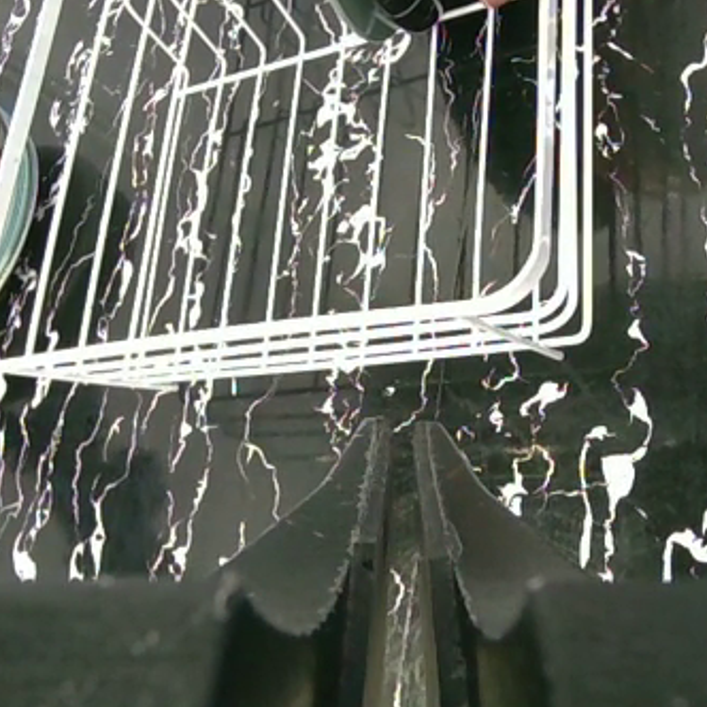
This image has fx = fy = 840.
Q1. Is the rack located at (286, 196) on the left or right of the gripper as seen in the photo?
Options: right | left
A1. left

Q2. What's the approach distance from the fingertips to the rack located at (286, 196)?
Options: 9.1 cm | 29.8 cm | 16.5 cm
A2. 29.8 cm

